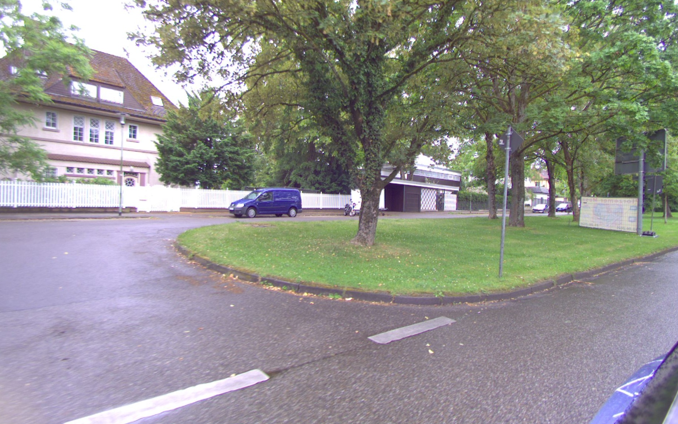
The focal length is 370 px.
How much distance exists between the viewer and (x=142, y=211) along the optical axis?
22423 mm

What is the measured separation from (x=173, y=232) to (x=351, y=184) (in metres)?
6.47

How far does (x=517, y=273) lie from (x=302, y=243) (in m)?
5.42

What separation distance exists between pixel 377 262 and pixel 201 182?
19.5 metres

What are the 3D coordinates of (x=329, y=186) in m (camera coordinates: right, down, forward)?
(-0.85, -2.18, 32.72)

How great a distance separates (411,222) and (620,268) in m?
9.62

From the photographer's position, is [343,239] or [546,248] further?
[546,248]

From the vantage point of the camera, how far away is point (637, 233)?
712 inches

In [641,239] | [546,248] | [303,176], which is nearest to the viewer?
[546,248]

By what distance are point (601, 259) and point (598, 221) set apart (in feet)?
45.1

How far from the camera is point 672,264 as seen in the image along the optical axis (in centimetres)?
1051

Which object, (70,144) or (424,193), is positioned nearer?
(70,144)

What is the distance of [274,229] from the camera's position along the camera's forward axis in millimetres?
12812

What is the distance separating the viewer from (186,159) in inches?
933

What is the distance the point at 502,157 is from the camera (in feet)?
89.6

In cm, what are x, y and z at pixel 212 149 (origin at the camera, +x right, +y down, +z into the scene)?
(-829, -391, 2387)

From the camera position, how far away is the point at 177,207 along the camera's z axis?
2415 centimetres

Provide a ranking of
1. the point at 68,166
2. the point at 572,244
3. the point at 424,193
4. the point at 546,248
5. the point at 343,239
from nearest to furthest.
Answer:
the point at 343,239 → the point at 546,248 → the point at 572,244 → the point at 68,166 → the point at 424,193

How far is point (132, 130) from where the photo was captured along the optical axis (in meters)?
30.9

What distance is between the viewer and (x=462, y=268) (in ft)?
27.2

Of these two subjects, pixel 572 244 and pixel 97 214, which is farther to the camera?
pixel 97 214

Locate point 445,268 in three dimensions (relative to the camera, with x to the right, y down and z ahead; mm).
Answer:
(2317, 1176, 8114)

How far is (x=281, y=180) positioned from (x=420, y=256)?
28983mm
